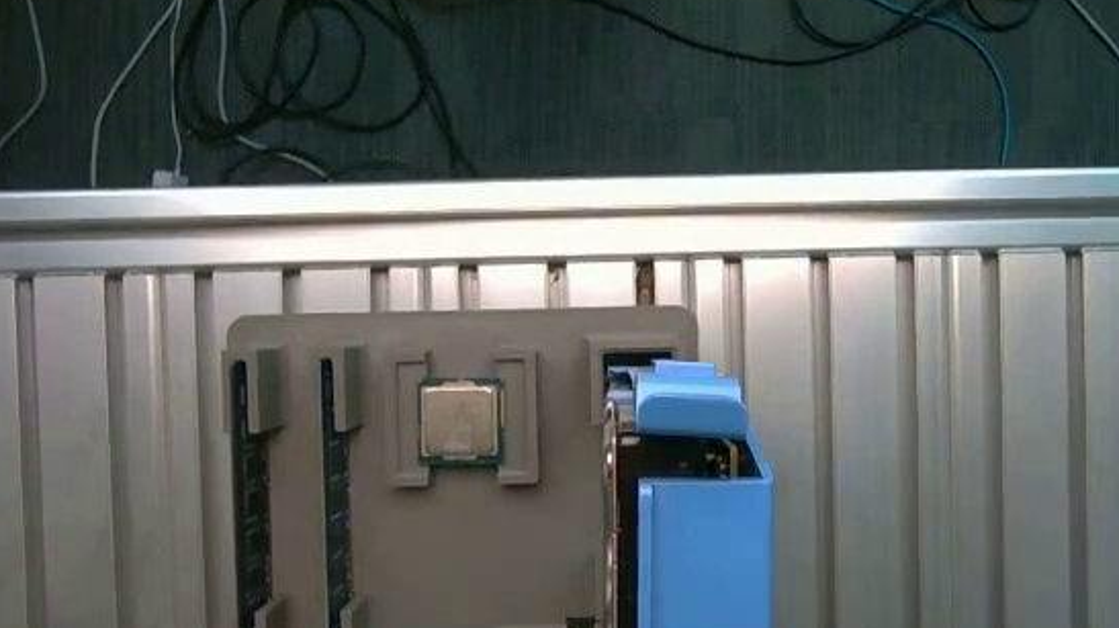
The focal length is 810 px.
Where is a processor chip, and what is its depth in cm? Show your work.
Pixel: (457, 410)
Edge pixels: (461, 381), (461, 465)
Size in pixels = 465 - 381 = 84 px
Real size ≈ 3.6 cm
Distance from the camera = focal length * real size / size in pixels = 810 * 3.6 / 84 = 34.7 cm
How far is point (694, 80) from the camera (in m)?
1.215
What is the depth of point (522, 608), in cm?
36.0
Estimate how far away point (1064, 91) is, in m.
1.232
